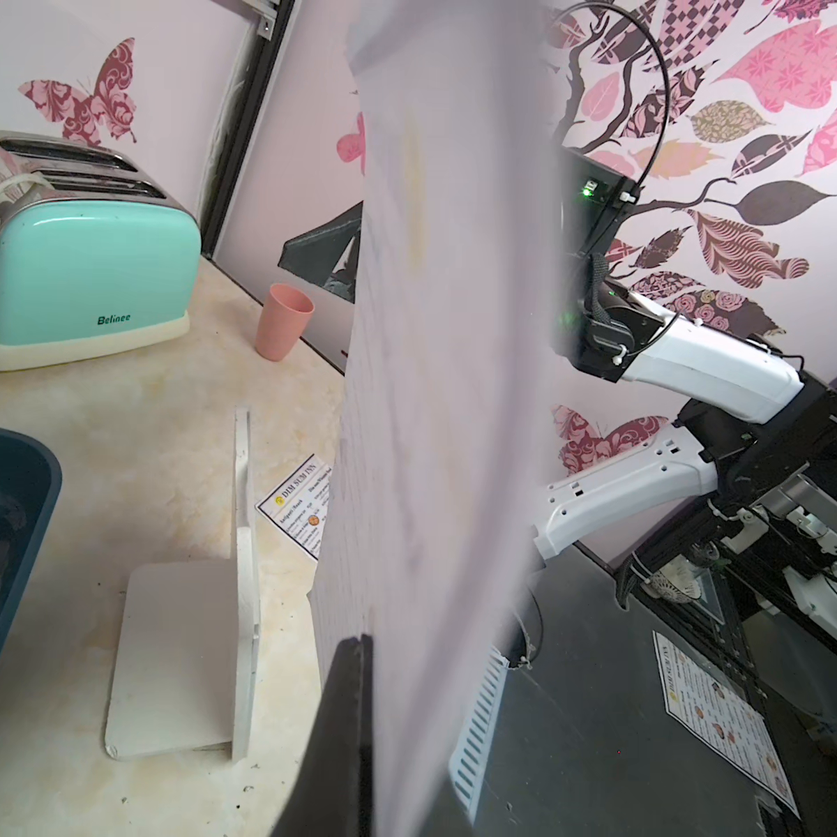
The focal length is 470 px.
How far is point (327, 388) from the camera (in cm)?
81.9
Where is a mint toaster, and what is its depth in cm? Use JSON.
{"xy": [69, 280], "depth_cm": 51.4}
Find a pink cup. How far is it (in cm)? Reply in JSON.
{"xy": [287, 309], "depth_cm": 73.3}
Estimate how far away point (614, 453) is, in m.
0.789
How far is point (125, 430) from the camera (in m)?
0.551
